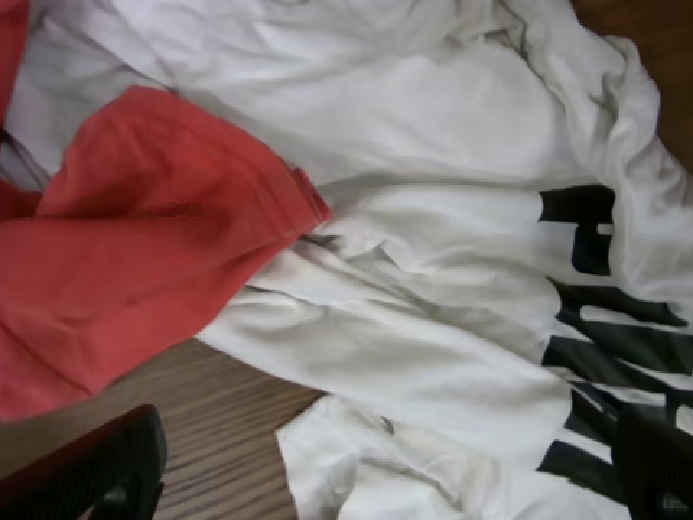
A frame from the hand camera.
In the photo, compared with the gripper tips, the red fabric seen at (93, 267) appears higher.
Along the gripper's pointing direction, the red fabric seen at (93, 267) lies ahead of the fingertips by 0.09 m.
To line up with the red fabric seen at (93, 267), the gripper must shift left.
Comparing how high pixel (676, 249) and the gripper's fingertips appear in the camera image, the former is higher.
